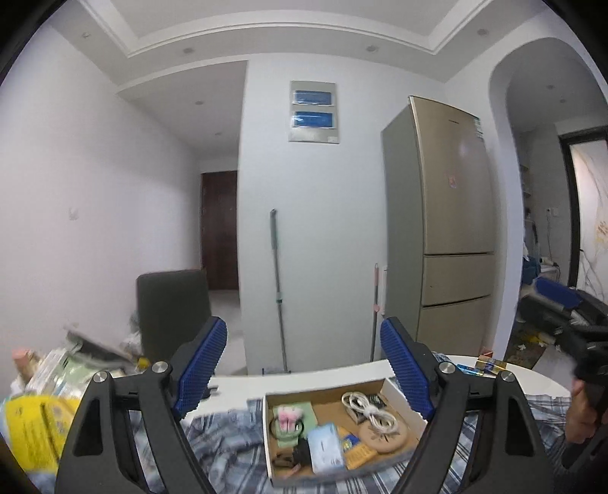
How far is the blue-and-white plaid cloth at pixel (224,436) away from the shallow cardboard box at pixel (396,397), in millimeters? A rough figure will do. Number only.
304
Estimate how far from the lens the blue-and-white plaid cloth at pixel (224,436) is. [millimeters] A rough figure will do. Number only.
263
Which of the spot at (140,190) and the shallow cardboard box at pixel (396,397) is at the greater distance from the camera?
spot at (140,190)
